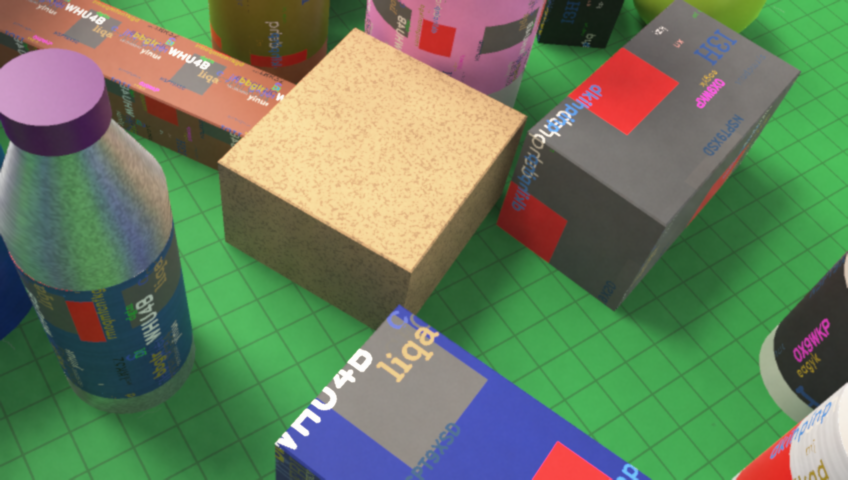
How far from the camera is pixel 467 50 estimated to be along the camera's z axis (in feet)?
1.349

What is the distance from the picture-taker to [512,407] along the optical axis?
0.315 m

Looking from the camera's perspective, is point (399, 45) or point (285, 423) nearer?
point (285, 423)

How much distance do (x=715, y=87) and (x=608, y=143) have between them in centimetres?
7.2

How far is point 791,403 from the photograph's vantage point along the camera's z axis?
0.399 meters

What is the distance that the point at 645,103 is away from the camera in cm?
40.7

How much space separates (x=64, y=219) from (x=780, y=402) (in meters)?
0.319

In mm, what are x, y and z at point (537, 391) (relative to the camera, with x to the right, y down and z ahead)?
(51, 69, 394)

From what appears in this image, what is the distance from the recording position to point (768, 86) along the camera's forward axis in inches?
16.73

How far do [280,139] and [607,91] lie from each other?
15.3 centimetres

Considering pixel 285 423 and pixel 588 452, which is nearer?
pixel 588 452

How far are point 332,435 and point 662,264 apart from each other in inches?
8.59

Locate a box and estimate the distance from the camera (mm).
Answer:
[641, 149], 389 mm

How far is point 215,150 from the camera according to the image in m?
0.428

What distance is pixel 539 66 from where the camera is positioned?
20.39 inches

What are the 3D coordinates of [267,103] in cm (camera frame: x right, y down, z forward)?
(-7.6, -6.6, 42.4)

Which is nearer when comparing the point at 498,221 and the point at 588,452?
the point at 588,452

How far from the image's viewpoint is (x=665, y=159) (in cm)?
38.8
